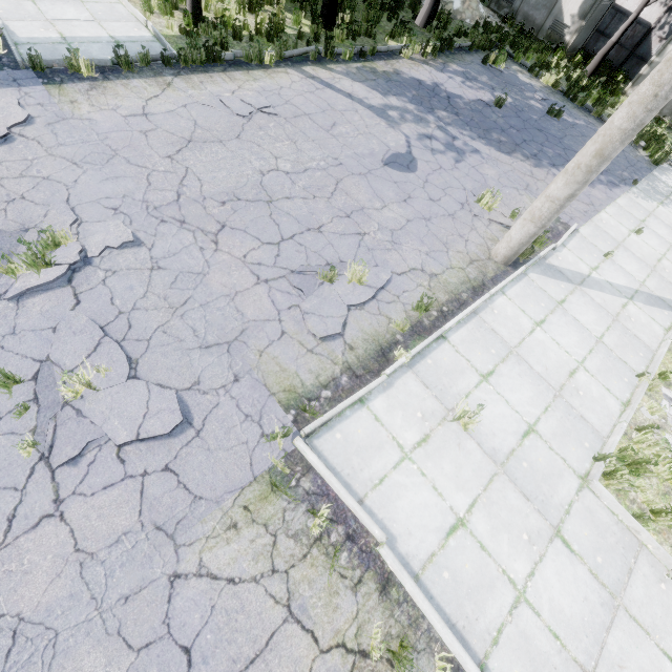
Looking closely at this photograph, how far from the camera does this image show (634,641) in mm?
4074

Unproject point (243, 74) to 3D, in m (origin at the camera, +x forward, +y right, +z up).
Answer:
(8.61, -2.38, 6.71)

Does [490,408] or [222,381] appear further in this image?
[490,408]

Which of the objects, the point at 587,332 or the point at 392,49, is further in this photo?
the point at 392,49

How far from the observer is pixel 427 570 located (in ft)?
12.8

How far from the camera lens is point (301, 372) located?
15.7 feet

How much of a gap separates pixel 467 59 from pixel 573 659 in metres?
18.1

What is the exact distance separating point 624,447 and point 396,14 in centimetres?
1731

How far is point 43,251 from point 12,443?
2.43 metres

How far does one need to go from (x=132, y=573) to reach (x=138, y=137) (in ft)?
23.4

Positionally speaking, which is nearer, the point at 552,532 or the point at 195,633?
the point at 195,633

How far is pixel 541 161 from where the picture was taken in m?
10.4

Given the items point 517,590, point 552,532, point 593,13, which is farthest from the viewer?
point 593,13

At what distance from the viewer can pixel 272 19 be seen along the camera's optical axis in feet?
33.7

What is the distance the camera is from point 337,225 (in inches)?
259

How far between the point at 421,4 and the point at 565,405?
1985cm

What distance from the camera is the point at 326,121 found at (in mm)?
8445

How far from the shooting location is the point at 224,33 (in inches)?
349

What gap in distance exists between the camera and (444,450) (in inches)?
186

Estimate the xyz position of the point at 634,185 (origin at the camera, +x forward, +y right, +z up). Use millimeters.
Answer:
(11266, 10016, 5052)

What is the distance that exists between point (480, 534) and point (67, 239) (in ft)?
22.8

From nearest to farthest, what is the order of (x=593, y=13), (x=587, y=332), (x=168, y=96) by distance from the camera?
(x=587, y=332), (x=168, y=96), (x=593, y=13)

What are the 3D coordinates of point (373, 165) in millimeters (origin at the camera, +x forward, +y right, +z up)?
(7957, 883, 4041)
